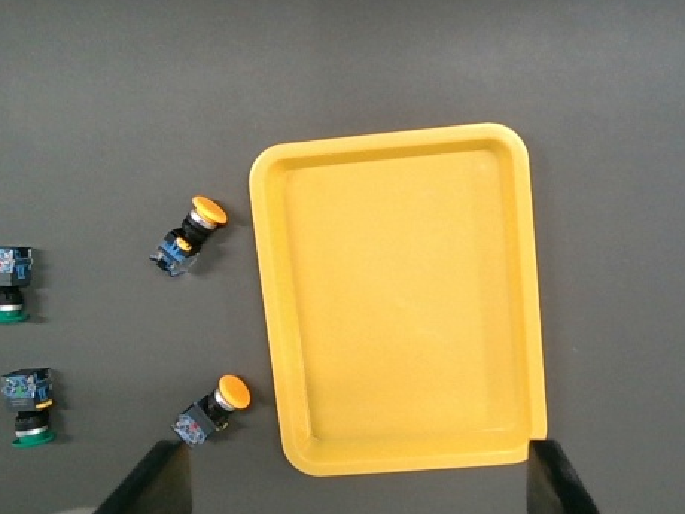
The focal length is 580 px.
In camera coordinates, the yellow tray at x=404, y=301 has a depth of 0.582 m.
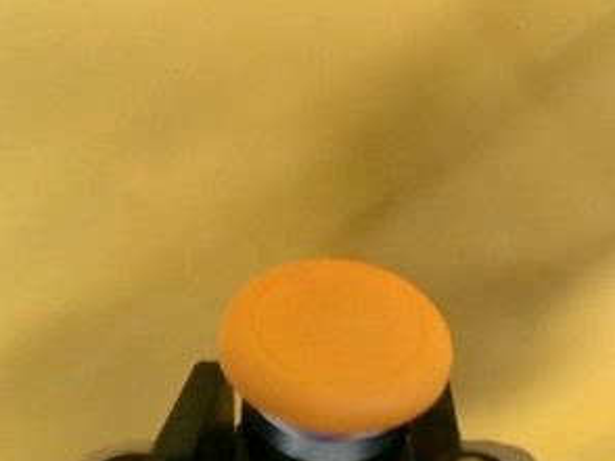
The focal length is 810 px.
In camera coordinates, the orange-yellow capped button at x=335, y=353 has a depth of 0.136 m.
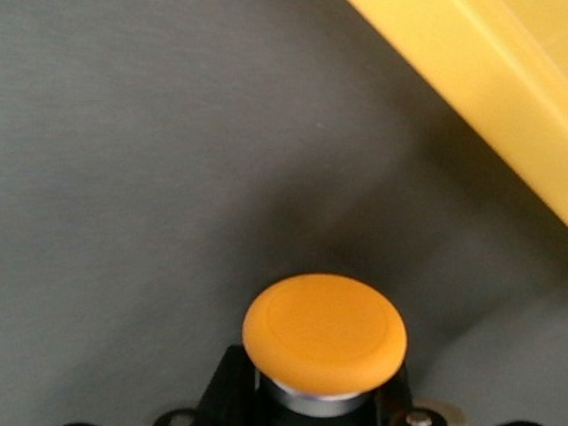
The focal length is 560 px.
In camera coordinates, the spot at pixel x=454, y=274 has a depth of 0.156 m.
